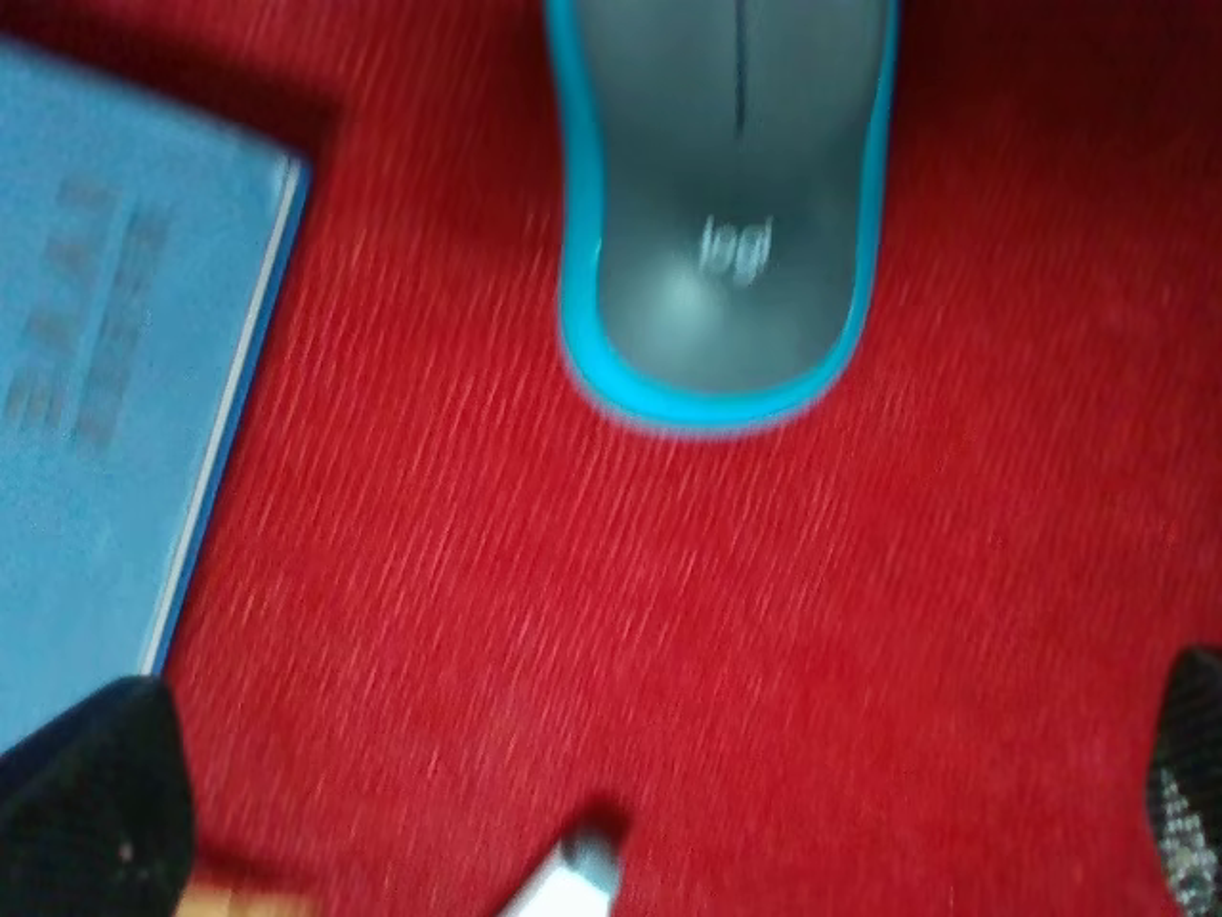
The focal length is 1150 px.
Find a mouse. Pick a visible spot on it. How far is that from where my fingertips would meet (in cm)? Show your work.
Where the fingertips would meet: pixel (653, 748), depth ≈ 12.4 cm
Mouse: pixel (726, 201), depth ≈ 17.9 cm
Forward = object depth - fingertip depth = 17.9 - 12.4 = 5.5 cm
Right of the fingertips ≈ 1.3 cm
Down from the fingertips ≈ -7.1 cm
Straight-line distance = sqrt(forward^2 + right^2 + down^2) = sqrt(5.5^2 + 1.3^2 + (-7.1)^2) = 9.1 cm
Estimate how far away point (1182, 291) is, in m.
0.221
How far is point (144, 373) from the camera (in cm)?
20.0
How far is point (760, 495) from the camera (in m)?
0.221
